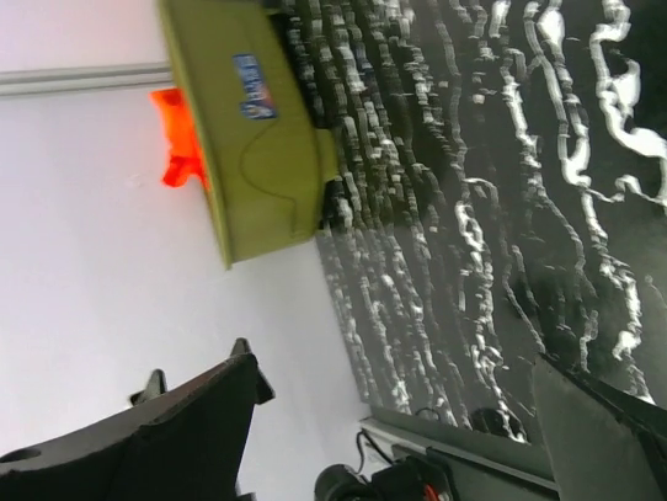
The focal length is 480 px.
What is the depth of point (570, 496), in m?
0.12
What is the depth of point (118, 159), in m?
0.85
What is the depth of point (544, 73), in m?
0.27
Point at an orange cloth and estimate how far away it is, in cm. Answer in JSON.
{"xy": [170, 101], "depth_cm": 76.0}
